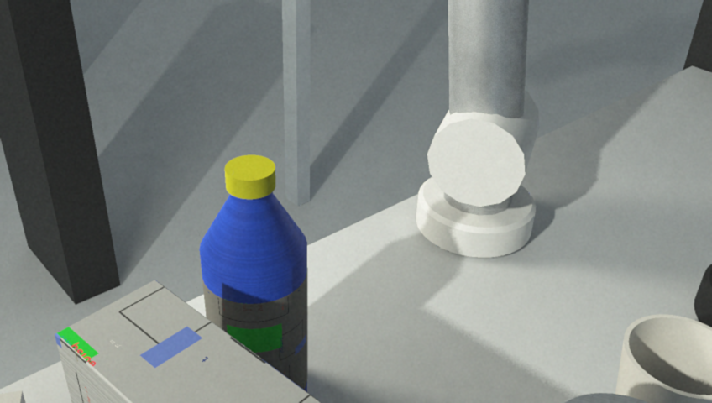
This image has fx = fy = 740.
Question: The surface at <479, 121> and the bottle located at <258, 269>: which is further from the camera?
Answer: Of the surface at <479, 121> and the bottle located at <258, 269>, the one with the larger depth is the surface at <479, 121>.

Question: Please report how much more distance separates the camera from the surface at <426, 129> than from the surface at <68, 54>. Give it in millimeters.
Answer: The depth of the surface at <426, 129> exceeds that of the surface at <68, 54> by 1246 mm.

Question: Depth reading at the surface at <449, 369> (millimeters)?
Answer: The photo places the surface at <449, 369> at a depth of 573 mm.

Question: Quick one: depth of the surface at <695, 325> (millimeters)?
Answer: Looking through the camera, the surface at <695, 325> is about 481 mm away.

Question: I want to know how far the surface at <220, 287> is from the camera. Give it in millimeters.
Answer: The camera sees the surface at <220, 287> at a depth of 457 mm.

